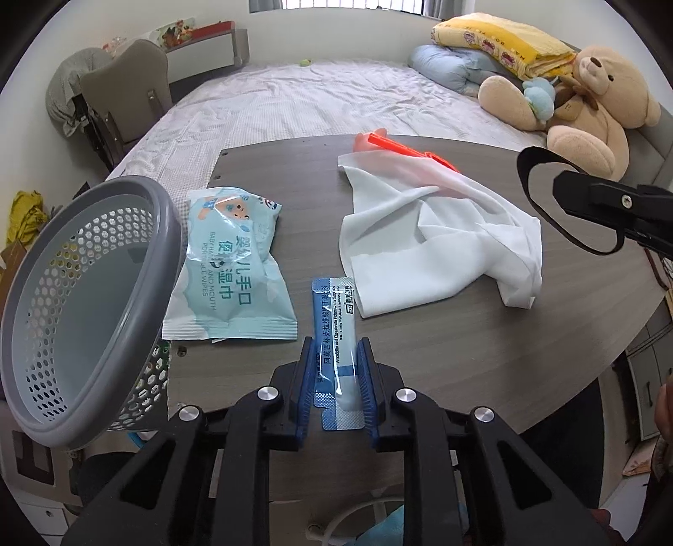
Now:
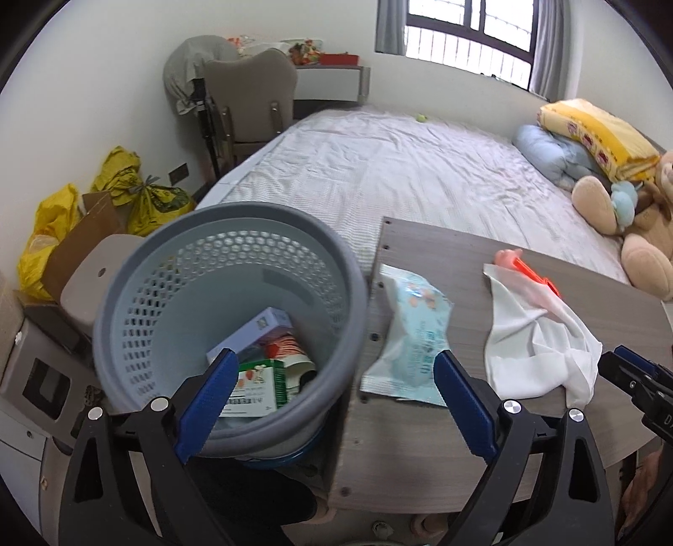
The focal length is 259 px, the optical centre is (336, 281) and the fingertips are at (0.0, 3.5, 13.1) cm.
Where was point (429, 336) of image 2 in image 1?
[222, 248]
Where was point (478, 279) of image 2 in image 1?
[334, 176]
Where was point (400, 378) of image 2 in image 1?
[204, 313]
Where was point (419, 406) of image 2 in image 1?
[248, 346]
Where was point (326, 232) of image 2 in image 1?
[143, 184]
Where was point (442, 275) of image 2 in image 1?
[284, 184]
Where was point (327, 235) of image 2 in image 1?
[144, 187]
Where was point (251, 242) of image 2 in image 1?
[106, 227]
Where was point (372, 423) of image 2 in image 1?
[196, 380]
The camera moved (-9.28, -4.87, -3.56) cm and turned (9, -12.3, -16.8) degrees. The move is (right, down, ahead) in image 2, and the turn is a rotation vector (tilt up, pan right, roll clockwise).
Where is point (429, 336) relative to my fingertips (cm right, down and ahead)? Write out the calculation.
Same point in image 1: (222, 248)
Lens distortion: too large to triangulate
Depth by eye ≈ 17.2 cm
Right of the camera ≈ 6.5 cm
Down from the camera ≈ 3.9 cm
From the fingertips = (right, down, depth) - fingertips = (6.5, 3.9, 17.2) - (0.0, 3.5, 13.1) = (6.5, 0.4, 4.1) cm
If I closed now, would that point be between the fingertips? no
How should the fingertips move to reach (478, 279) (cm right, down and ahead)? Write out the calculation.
Same point in image 1: (334, 176)
Lens distortion: too large to triangulate
Depth by eye ≈ 25.6 cm
Right of the camera ≈ 15.8 cm
Down from the camera ≈ -0.1 cm
From the fingertips = (right, down, depth) - fingertips = (15.8, -0.1, 25.6) - (0.0, 3.5, 13.1) = (15.8, -3.6, 12.5) cm
If I closed now, would that point be between the fingertips? no
